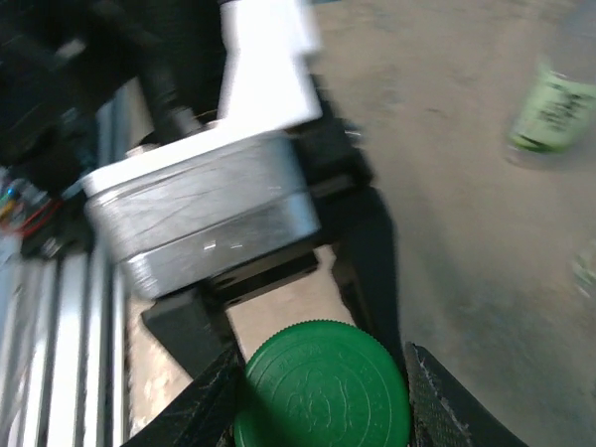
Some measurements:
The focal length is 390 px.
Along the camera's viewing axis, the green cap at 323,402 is 7.9 centimeters out.
